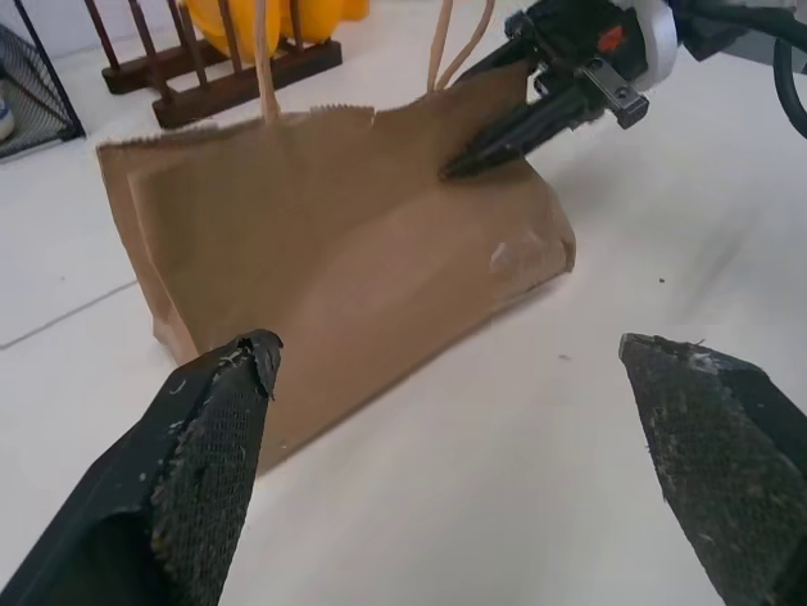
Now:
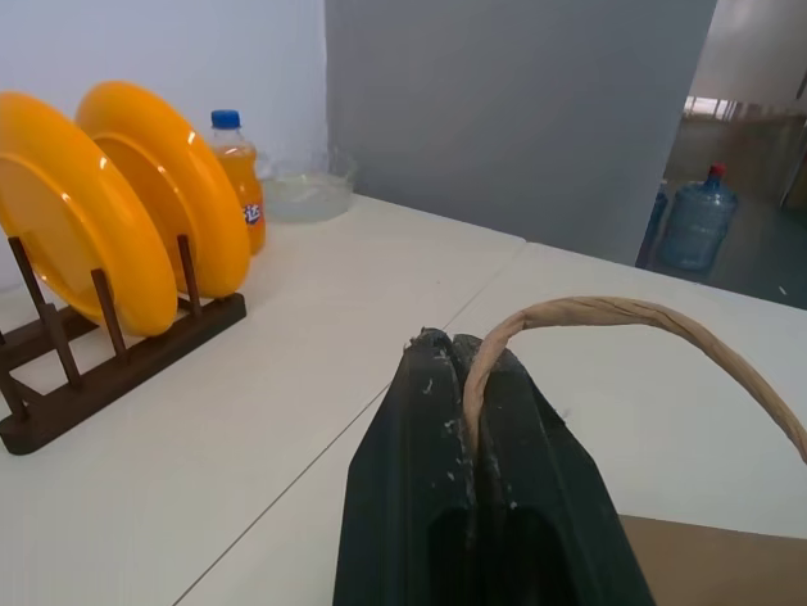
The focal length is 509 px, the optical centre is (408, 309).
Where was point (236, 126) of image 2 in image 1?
out of view
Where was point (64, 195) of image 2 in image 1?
out of view
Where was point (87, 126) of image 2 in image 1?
out of view
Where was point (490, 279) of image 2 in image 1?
hidden
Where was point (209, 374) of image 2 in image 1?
[305, 99]
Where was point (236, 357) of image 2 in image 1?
[329, 91]
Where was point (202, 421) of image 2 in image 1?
hidden
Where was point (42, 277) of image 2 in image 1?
[182, 4]
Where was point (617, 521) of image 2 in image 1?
on the gripper
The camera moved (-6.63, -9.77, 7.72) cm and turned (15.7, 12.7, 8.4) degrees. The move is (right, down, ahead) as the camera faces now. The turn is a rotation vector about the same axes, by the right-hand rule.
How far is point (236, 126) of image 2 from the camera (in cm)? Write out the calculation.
Match in image 1: out of view, so can't triangulate
Depth ≈ 52.3 cm
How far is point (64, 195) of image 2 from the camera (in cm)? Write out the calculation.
Match in image 1: out of view, so can't triangulate
Depth ≈ 30.1 cm
